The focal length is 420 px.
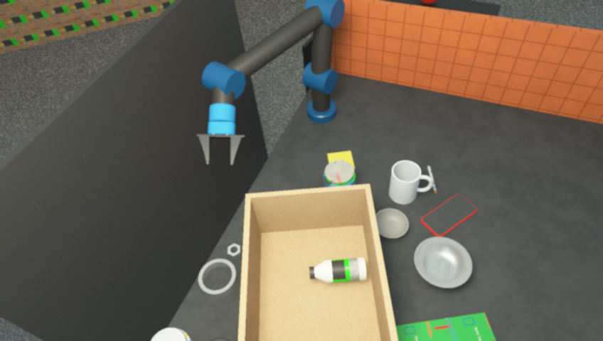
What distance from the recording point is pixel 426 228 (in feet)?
3.637

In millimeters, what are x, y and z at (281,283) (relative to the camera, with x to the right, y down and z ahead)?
(-50, 281, 1041)

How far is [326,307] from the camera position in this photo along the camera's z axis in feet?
3.260

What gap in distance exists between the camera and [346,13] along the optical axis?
4.424 ft

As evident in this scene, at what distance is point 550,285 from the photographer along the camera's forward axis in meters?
0.986

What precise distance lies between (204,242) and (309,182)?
2.429ft

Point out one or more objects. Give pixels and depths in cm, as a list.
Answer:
- nut (232,248): 110.8 cm
- bottle (340,271): 99.4 cm
- phone (449,215): 111.8 cm

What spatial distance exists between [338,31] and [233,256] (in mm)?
823

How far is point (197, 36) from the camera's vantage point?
136.2cm

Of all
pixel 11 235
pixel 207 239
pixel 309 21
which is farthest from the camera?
pixel 207 239

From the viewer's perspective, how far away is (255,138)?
197.9 cm

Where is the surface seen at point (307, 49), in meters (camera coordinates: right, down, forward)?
(0.023, -0.462, 1.593)

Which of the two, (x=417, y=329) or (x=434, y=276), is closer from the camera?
(x=417, y=329)

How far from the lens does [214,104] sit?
105.3cm

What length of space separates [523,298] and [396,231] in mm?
327

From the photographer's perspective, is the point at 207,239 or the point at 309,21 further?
the point at 207,239

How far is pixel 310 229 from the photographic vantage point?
1.130 meters

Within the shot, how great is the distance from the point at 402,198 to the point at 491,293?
316mm
